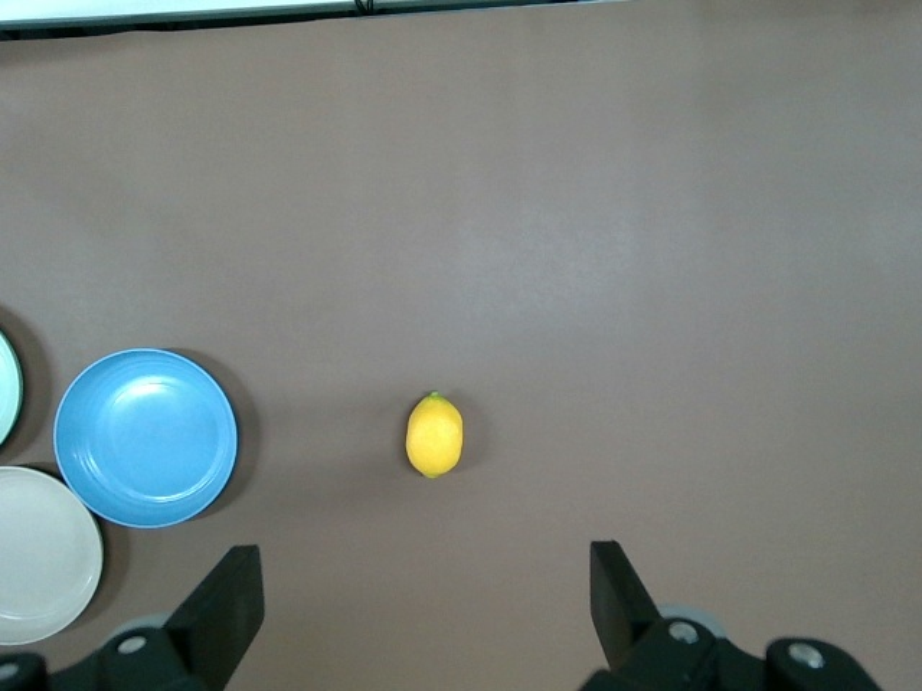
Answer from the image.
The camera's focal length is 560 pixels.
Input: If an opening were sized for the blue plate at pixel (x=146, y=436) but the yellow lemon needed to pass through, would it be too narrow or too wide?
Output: too wide
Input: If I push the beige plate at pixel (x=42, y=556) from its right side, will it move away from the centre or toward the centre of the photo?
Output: away from the centre
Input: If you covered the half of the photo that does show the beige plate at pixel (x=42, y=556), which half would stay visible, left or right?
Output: right
